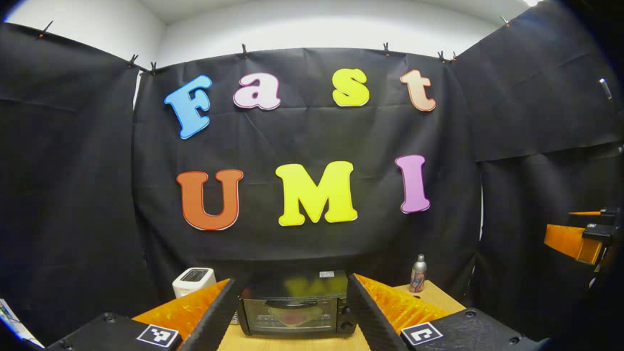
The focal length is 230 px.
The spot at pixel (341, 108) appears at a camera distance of 104 cm.
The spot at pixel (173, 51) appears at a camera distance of 106 cm.
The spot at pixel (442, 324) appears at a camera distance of 6 cm.
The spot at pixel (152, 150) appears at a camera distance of 89 cm.
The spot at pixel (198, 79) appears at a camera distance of 101 cm.
